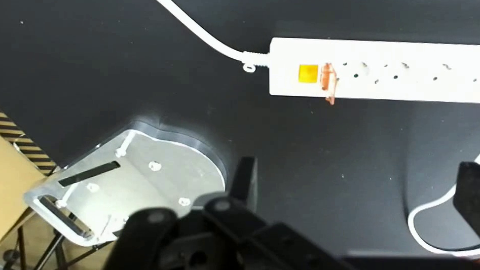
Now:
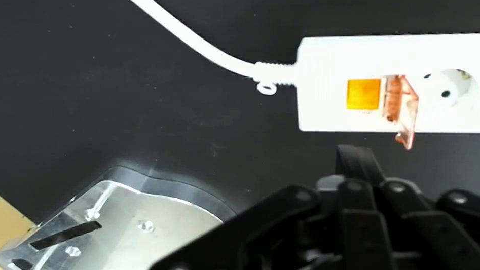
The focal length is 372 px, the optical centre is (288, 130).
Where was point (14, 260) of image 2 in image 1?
[41, 196]
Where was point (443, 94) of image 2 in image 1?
[354, 75]
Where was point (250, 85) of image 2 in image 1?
[238, 65]
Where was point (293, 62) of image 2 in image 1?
[267, 52]
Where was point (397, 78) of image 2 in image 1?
[327, 64]
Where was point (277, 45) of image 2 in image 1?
[257, 40]
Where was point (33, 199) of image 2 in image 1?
[64, 146]
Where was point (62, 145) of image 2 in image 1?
[96, 104]
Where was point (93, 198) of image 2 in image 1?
[119, 142]
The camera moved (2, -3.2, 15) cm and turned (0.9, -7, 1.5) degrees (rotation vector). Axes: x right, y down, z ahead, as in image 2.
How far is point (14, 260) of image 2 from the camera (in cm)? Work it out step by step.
In image 1: (41, 196)
Lens distortion: small
Without the rotation = (41, 196) rotated by (-0.9, 7, -1.5) degrees = (103, 203)
Disparity in x = 103 - 14 = 89 px
Pixels from centre = 103 - 288 = -185 px
Depth = (focal length × move right - pixels from centre × move ahead) / disparity = (372 × 2 - (-185) × 15) / 89 = (744 - (-2775)) / 89 = 3519 / 89 = 39.5 cm
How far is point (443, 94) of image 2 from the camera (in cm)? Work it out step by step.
In image 1: (354, 75)
Lens distortion: small
Without the rotation = (354, 75) rotated by (-0.9, 7, -1.5) degrees = (401, 77)
Disparity in x = 401 - 443 = -42 px
Pixels from centre = 401 - 288 = 113 px
Depth = (focal length × move right - pixels from centre × move ahead) / disparity = (372 × 2 - 113 × 15) / (-42) = (744 - 1695) / (-42) = -951 / (-42) = 22.6 cm
